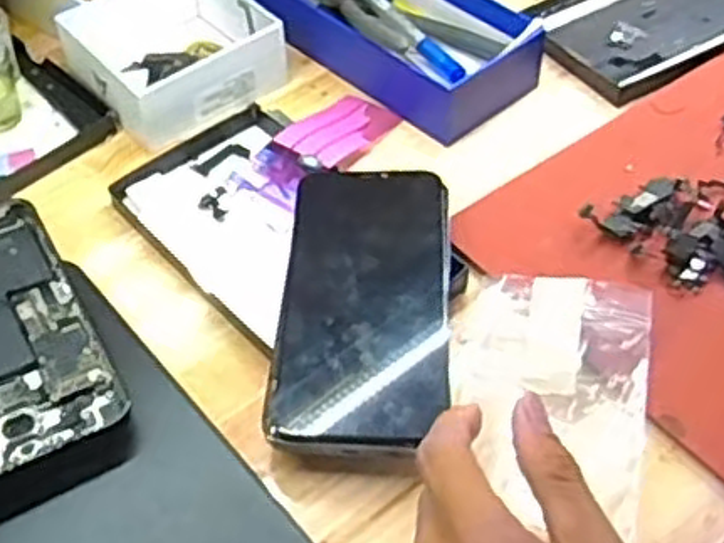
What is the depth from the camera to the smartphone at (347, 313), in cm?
46.1
